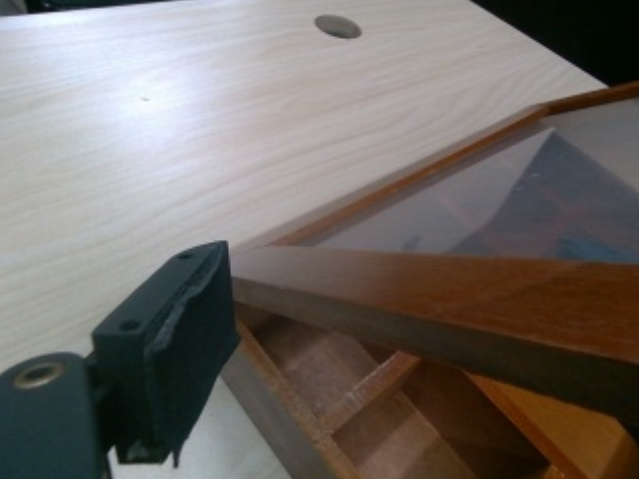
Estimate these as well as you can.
Q1. Which is closest to the camera between the spot at (x=241, y=229) and the spot at (x=239, y=87)? Reply in plain English.
A1. The spot at (x=241, y=229) is closer to the camera.

Q2. Which is closest to the camera between the spot at (x=205, y=318) and the spot at (x=45, y=128)? Reply in plain English.
A2. The spot at (x=205, y=318) is closer to the camera.

Q3. Which is closest to the camera between the spot at (x=114, y=199) and the spot at (x=166, y=360)? Reply in plain English.
A3. The spot at (x=166, y=360) is closer to the camera.

